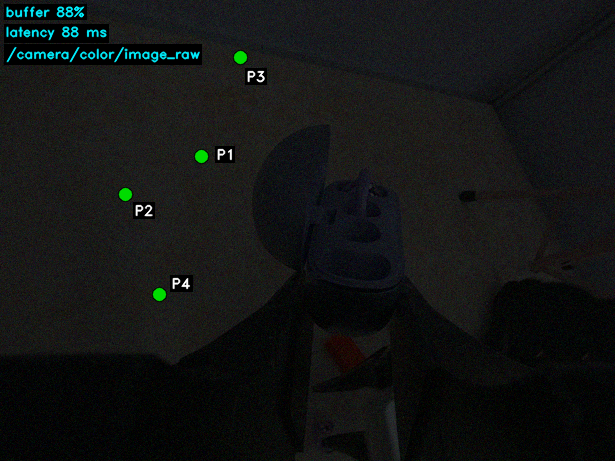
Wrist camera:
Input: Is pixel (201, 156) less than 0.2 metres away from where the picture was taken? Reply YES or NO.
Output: NO
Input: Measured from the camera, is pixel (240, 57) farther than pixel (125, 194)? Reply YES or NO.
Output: YES
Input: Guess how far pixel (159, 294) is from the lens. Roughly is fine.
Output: The range from the camera to pixel (159, 294) is 0.37 metres.
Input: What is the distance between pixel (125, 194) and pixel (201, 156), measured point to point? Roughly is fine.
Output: Measured point to point, pixel (125, 194) and pixel (201, 156) are 0.09 metres apart.
